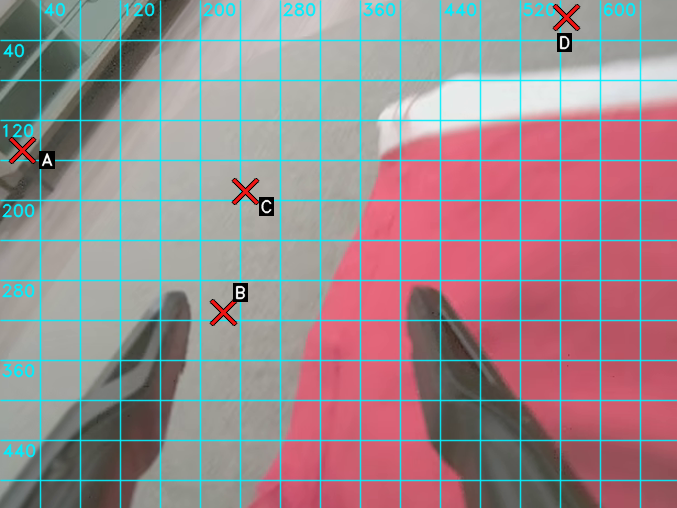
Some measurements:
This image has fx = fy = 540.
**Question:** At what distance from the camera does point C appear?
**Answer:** Approx. 30.3cm

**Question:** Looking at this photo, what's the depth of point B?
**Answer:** Approx. 24.7cm

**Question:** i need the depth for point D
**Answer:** Approx. 23.2cm

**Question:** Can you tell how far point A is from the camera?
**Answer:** Approx. 190.2cm

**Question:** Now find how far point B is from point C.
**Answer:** Approx. 8.3cm

